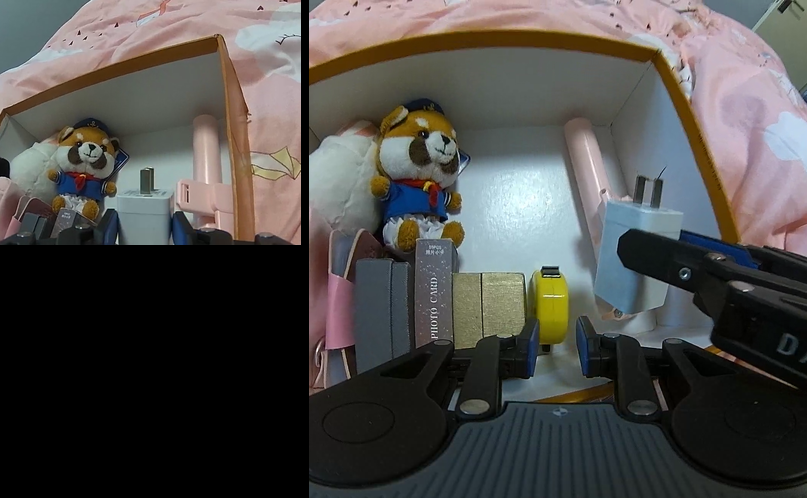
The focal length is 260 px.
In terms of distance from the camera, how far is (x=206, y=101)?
0.901ft

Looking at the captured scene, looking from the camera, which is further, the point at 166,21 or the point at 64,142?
the point at 166,21

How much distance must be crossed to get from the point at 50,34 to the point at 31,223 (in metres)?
1.60

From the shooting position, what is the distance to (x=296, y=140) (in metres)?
0.23

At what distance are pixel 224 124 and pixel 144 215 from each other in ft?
0.62

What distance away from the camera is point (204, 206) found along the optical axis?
0.20 m

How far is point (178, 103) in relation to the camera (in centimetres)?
28.3

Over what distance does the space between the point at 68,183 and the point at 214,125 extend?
171mm

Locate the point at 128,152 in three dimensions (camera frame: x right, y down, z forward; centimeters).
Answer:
(-2.7, 3.7, 33.1)

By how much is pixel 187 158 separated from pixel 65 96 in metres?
0.15

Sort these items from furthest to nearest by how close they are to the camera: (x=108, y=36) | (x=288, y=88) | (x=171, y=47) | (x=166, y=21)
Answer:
1. (x=108, y=36)
2. (x=166, y=21)
3. (x=288, y=88)
4. (x=171, y=47)

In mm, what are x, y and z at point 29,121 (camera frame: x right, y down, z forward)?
(-165, -4, 340)

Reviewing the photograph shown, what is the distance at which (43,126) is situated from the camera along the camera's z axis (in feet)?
1.13

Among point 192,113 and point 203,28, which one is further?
point 203,28

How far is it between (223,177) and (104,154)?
0.13 meters

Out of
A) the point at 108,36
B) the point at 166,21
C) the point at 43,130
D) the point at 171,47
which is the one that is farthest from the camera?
the point at 108,36

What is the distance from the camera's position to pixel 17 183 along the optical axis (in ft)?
0.92

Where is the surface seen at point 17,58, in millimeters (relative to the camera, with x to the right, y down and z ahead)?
(-776, -394, 1399)

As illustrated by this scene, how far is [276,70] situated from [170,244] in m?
0.27

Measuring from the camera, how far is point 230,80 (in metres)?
0.20

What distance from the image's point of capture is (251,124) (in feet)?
0.91

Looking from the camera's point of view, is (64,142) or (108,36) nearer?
(64,142)

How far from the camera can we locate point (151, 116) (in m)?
0.31
